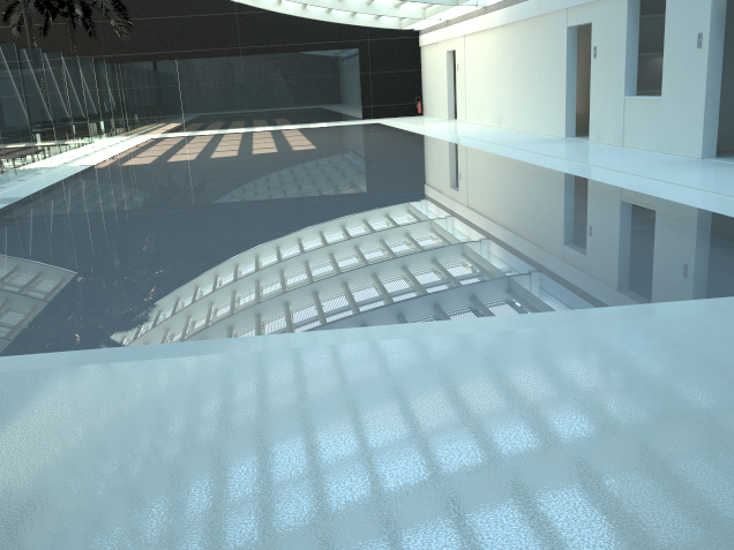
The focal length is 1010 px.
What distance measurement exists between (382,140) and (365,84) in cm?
1564

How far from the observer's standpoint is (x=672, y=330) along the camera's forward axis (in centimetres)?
582

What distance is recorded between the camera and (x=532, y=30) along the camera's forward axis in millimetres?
26375

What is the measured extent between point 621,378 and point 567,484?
1.42 m

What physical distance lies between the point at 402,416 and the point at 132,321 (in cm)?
324

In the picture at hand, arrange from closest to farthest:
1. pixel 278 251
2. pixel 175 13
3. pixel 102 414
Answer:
pixel 102 414
pixel 278 251
pixel 175 13

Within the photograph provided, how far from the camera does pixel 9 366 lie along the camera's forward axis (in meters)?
6.04

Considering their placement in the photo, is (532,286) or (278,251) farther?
(278,251)

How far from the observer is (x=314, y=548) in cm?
321

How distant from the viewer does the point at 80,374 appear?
5.64m

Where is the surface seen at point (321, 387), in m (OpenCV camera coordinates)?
(-0.23, 0.56, 5.08)

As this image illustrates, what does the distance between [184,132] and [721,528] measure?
1580 inches

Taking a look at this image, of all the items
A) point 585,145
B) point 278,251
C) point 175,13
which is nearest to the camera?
point 278,251

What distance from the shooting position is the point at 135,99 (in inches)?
1635

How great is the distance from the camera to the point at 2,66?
21962mm

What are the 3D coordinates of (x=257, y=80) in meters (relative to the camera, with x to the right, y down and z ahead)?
(-4.25, -7.37, 41.89)

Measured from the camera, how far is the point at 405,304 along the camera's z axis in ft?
23.5

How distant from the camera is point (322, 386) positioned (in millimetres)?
5097

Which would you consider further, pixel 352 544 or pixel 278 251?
pixel 278 251

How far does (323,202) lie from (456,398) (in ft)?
31.2

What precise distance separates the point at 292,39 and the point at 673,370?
39502 millimetres

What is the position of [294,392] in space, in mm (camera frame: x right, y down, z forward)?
(-360, 580, 5024)

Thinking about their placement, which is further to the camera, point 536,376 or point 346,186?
point 346,186
